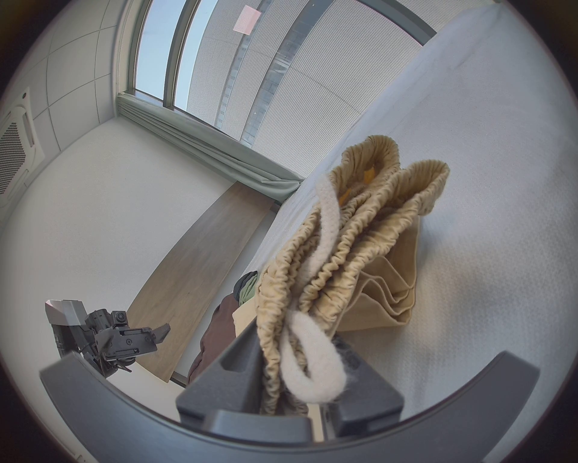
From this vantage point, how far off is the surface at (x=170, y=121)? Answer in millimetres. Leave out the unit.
996

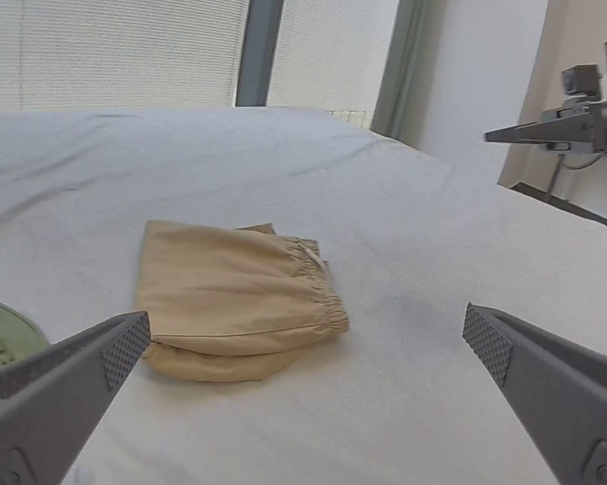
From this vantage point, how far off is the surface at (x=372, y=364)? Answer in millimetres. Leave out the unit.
404

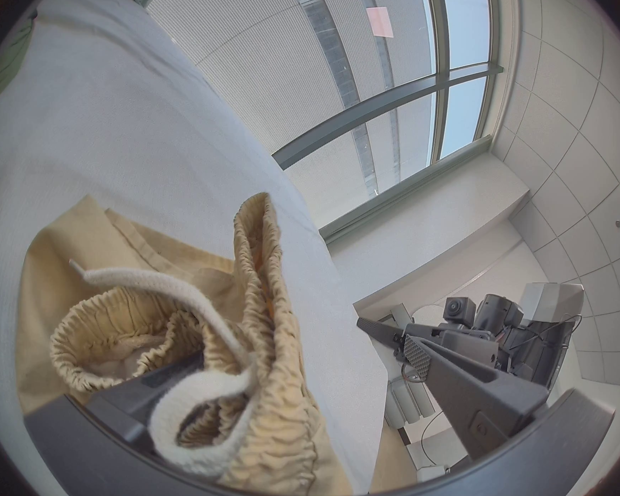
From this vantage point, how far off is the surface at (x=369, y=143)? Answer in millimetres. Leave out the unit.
1438

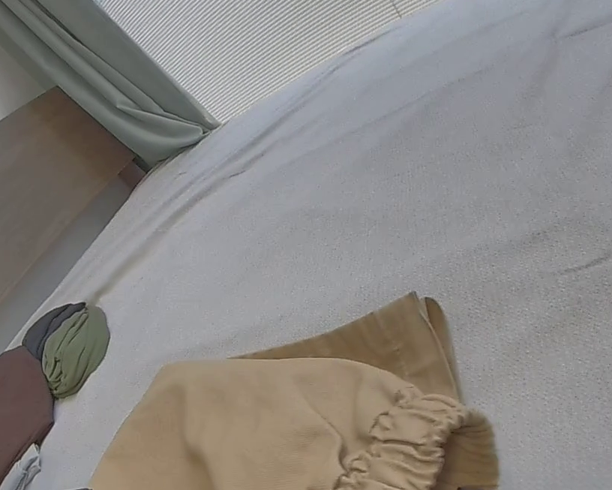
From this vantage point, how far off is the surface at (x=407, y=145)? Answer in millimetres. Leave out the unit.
349

